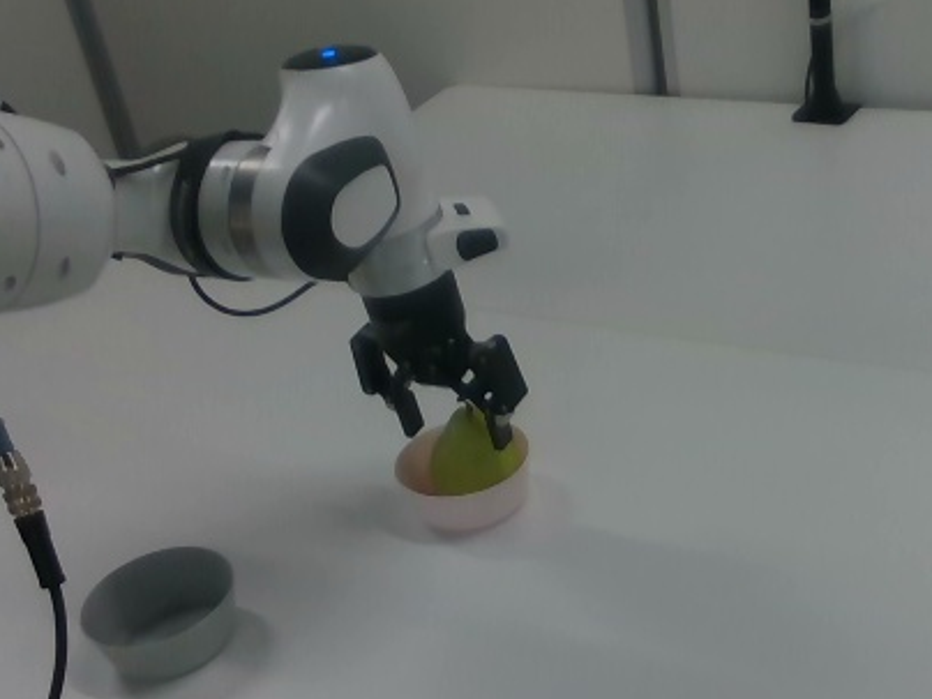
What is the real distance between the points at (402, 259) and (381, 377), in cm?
17.5
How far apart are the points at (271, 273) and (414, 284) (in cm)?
12.6
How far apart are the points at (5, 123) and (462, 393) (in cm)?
46.2
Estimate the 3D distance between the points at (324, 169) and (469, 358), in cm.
24.2
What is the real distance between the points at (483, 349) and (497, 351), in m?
0.013
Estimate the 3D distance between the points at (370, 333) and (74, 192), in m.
0.427
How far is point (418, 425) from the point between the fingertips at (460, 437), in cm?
4.5
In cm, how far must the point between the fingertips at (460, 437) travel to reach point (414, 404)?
5.1
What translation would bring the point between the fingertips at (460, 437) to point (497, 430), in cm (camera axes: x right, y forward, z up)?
3.5, -3.9, 0.7
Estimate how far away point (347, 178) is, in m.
0.947
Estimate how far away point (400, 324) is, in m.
1.086
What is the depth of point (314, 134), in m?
0.954
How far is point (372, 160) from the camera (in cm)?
97.1
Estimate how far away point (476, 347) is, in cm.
111.3
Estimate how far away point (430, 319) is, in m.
1.089
